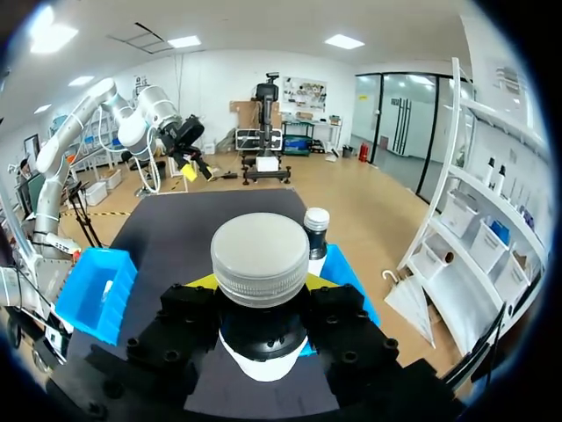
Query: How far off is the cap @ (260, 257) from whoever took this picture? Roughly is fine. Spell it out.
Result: eight centimetres
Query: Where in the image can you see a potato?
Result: can't see any potato
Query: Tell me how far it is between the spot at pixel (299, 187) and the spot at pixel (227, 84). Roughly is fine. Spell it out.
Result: two hundred ninety-nine centimetres
